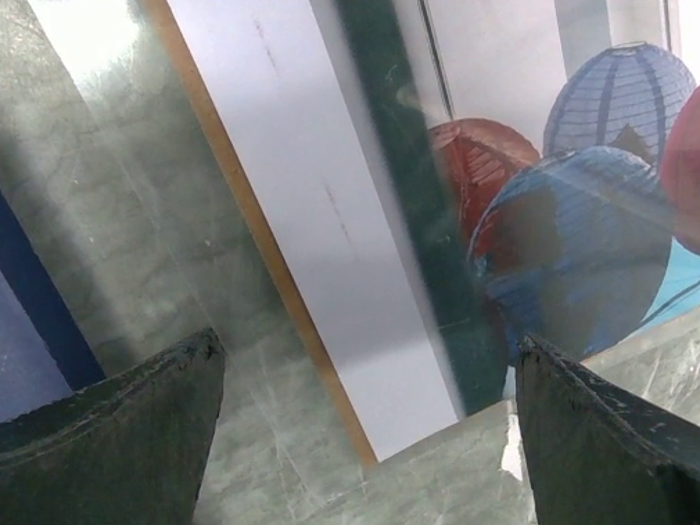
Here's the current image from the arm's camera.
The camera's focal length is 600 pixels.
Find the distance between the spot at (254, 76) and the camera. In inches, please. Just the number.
5.2
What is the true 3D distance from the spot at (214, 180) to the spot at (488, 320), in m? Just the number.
0.085
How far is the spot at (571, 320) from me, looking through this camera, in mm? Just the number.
176
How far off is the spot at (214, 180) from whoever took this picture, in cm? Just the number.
13.9
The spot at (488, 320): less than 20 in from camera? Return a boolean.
True
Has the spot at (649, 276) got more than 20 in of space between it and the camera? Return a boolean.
False
